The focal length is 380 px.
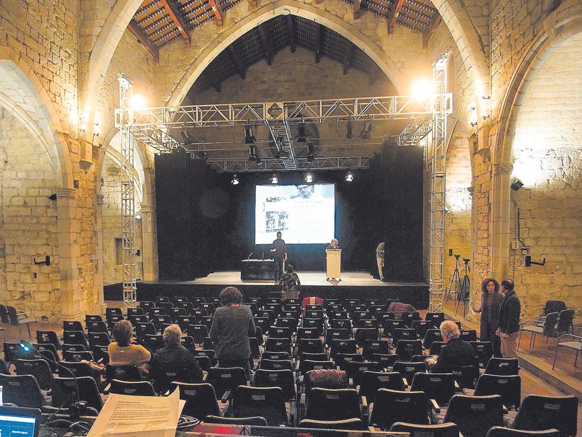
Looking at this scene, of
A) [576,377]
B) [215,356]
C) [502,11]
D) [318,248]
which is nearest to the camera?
[215,356]

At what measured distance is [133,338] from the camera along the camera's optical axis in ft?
13.5

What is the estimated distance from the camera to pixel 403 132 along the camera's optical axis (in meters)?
12.6

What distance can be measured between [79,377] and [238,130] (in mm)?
14644

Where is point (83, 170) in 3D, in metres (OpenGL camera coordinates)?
(-5.27, 1.22, -9.19)

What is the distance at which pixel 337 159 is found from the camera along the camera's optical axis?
50.8 ft

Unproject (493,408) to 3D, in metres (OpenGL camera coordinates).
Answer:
(1.50, -1.41, -2.90)

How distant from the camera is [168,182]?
12.7m

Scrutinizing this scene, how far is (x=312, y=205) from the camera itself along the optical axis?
1517cm

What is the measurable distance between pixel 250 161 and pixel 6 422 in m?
13.5

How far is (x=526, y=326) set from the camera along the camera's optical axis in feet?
23.2

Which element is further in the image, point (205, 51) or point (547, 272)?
point (205, 51)

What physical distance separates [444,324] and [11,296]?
1023cm

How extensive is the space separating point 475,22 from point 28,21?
31.3 ft

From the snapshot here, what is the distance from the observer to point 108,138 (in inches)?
413

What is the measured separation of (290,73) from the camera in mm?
16911

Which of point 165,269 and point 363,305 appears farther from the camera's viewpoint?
point 165,269

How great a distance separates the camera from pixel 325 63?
16.9 m

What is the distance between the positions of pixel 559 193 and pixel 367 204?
8802mm

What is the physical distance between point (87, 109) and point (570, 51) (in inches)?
394

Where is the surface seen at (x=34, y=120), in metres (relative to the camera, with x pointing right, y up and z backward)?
(-5.86, 2.25, -8.19)

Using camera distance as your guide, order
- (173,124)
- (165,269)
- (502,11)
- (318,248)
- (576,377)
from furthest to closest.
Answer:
(318,248) > (165,269) > (173,124) > (502,11) > (576,377)

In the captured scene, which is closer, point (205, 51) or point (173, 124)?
point (173, 124)
